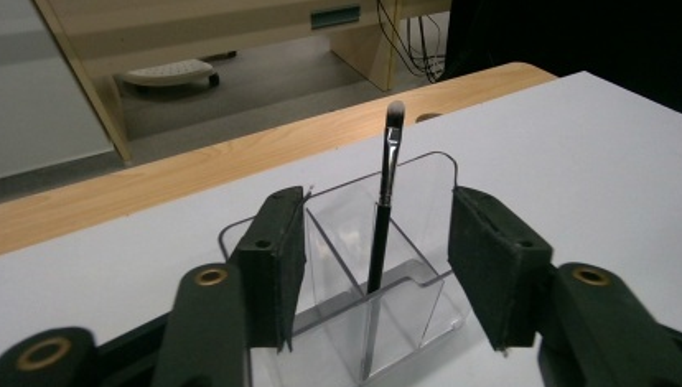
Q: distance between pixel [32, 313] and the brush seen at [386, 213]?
0.246 meters
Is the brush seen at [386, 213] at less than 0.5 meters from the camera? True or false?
true
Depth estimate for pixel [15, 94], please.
1.026 meters
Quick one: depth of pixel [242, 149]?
0.404 meters
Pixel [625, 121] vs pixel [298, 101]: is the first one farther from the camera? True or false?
false
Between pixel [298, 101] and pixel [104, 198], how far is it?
1.379 meters
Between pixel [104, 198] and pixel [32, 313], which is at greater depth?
pixel [104, 198]
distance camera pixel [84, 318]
0.235 meters
